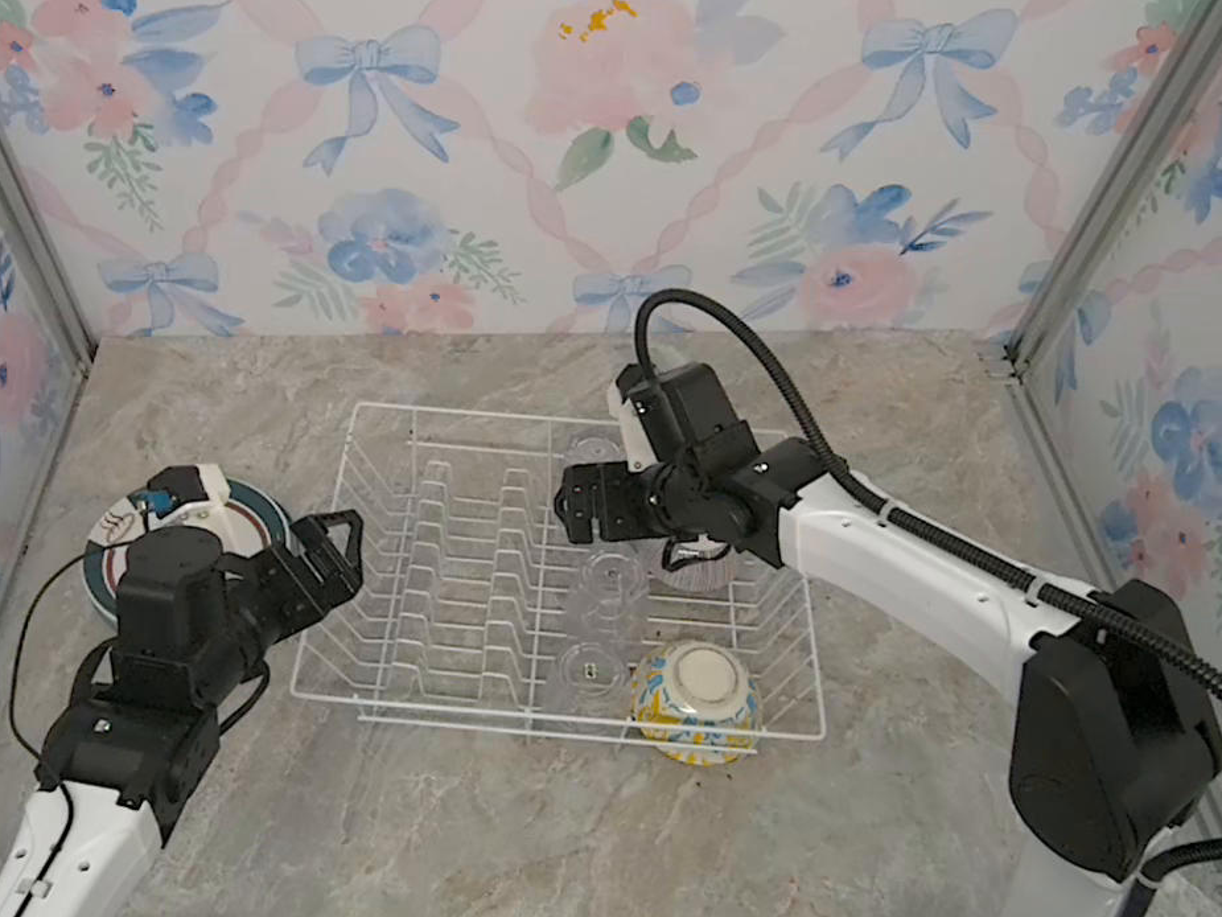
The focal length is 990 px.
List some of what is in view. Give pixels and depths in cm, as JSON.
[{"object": "blue yellow patterned bowl", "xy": [699, 703], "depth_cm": 85.9}, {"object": "clear faceted glass front", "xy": [591, 674], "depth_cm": 83.7}]
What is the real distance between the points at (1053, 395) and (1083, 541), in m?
0.214
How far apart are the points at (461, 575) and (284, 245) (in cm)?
44.1
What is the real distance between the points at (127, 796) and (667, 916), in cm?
49.2
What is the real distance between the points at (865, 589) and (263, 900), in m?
0.563
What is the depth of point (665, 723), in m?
0.868
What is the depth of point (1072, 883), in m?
0.549
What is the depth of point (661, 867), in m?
0.846
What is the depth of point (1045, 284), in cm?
117.5
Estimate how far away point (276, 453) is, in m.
1.126
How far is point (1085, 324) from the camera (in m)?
1.157
